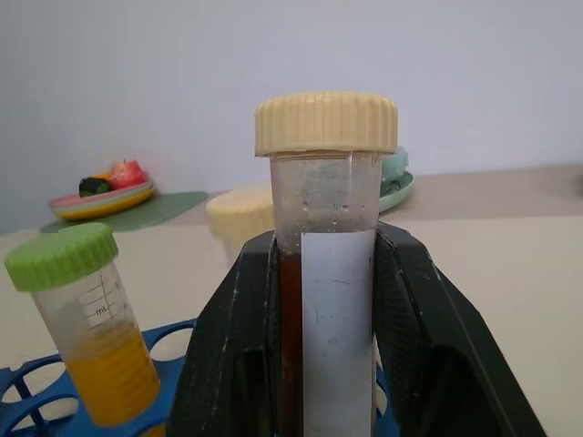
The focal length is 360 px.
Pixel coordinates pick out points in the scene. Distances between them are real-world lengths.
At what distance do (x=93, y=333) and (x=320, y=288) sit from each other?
0.290ft

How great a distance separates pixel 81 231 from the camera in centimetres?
12.9

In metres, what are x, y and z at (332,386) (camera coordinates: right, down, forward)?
(0.010, 0.038, 0.081)

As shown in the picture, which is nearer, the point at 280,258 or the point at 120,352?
the point at 280,258

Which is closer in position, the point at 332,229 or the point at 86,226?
the point at 332,229

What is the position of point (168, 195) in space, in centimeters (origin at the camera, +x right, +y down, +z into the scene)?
(-24.9, -5.0, 75.7)

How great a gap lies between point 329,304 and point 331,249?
12 millimetres

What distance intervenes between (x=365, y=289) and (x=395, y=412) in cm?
2.5

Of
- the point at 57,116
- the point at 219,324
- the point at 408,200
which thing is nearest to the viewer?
the point at 219,324

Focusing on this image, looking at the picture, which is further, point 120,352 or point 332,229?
point 120,352

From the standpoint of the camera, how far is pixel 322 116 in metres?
0.070

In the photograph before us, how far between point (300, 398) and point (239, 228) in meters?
0.059

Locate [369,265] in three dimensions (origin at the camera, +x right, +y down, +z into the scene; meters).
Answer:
(0.018, 0.010, 0.080)

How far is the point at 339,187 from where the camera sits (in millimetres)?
75

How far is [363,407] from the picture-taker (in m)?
0.084

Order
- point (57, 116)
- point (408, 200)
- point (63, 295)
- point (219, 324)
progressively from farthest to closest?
point (57, 116)
point (408, 200)
point (63, 295)
point (219, 324)

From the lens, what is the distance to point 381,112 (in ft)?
0.242

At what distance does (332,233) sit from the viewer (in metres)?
0.076

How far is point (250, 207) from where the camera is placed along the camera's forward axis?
12.2 cm

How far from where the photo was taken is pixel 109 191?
72.5 centimetres

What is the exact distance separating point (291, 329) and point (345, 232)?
2.6 centimetres

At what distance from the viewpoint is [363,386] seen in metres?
0.084

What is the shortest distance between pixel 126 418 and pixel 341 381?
0.094 meters
